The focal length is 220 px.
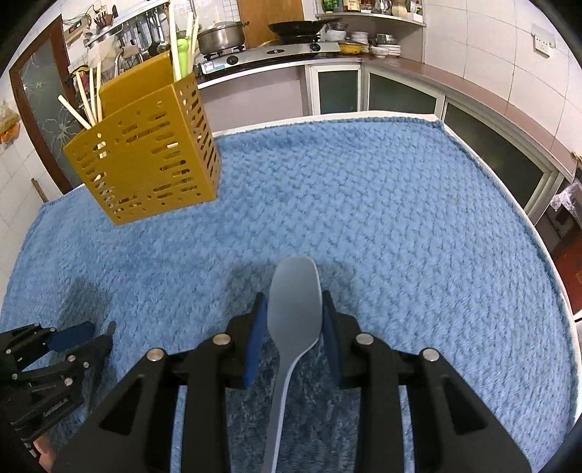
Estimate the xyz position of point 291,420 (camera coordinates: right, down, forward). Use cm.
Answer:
(0.0, 10.9, 10.2)

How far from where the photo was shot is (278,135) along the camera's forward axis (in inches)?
10.97

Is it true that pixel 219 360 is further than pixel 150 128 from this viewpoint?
No

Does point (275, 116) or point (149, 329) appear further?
point (275, 116)

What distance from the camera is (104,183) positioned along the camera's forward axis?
0.180m

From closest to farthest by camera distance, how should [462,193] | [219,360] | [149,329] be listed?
[219,360], [149,329], [462,193]

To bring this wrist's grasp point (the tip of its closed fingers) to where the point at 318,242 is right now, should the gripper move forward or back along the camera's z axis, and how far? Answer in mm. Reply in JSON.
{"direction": "forward", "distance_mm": 51}

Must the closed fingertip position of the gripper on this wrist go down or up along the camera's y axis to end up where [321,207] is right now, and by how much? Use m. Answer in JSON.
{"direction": "up", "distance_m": 0.066}

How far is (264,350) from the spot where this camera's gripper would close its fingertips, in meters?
0.040

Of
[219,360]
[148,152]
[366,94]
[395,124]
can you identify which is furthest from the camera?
[366,94]

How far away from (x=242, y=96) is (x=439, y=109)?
877 millimetres

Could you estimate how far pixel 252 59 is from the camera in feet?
2.587

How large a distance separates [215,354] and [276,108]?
120.4 cm

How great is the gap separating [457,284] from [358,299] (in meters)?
0.087

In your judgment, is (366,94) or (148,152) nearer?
(148,152)

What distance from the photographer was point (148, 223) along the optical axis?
0.716ft

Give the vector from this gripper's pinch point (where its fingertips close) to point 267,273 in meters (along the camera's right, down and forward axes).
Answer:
(-0.019, -0.011, 0.038)

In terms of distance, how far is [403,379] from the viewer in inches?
2.45

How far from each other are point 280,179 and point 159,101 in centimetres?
14.7

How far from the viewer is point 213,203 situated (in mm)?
224

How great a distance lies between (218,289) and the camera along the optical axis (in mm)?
162

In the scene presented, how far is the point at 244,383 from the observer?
0.064 meters

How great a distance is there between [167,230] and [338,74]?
1.160 m

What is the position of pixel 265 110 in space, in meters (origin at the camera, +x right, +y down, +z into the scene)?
(-0.133, -0.663, 1.016)

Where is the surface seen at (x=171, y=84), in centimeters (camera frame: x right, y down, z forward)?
(-9.5, -12.3, 12.7)

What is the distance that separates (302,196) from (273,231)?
0.049 m

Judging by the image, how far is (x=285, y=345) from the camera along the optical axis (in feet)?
0.325
